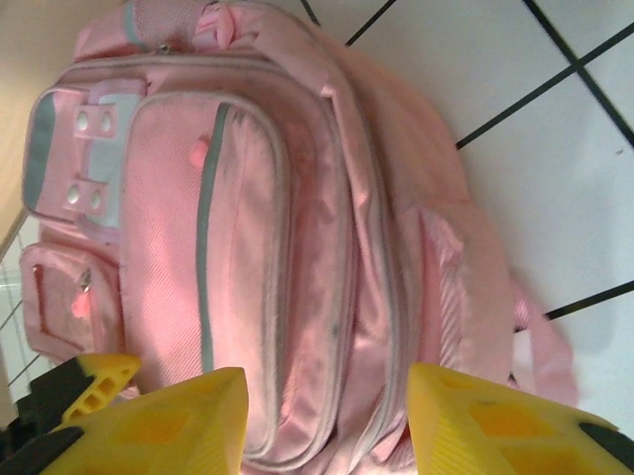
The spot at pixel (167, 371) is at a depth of 10.2 inches.
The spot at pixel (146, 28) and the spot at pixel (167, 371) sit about 9.9 inches from each other.
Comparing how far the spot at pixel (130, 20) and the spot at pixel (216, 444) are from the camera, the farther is the spot at pixel (130, 20).
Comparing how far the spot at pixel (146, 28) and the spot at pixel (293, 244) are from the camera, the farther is the spot at pixel (146, 28).
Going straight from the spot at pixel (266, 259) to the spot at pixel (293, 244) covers 0.6 inches.
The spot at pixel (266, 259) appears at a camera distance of 7.7 inches.
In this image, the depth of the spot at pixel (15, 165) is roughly 21.4 inches.
